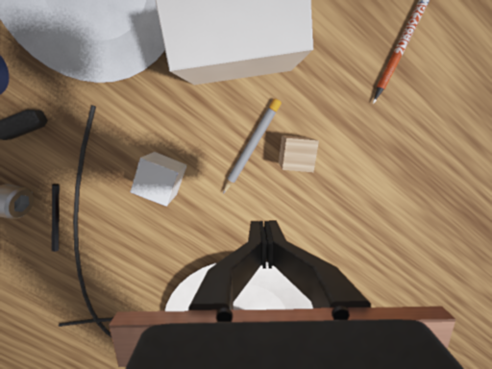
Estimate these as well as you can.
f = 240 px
(1) For alignment with the cube at pixel (158, 178), what lateral step should the arm take (cm)? Just the number. Positive means right.
Solution: -8.5
(2) Determine, in the wrist camera frame, whether the TCP must shift up or down to point straight at the plug.
Solution: up
(3) What translation, sideways and vertical only, points the jaws at the pen at pixel (253, 142) (cm)? Just the number. Use signs: + is right and up.
Solution: -0.3, +4.2
(4) What would it take, sideways and vertically, for the arm to point at the box at pixel (233, 36) (cm)? Just the number. Count right and up as positive.
Solution: -1.7, +11.0
(5) In the left-right direction, how far is the driver bit from the fingers (cm)? Just the number. Positive means right.
Solution: -20.4
(6) gripper has to go right for the cube at pixel (298, 153)? Yes or no?
Solution: Yes
(7) distance camera the driver bit
Answer in cm. Just the number.
Solution: 24.3
(8) For the pen at pixel (401, 47), give the up-or-down offset from the gripper's boresight in the wrist image. Answer in cm. Just the number. Positive means up.
Solution: +12.0
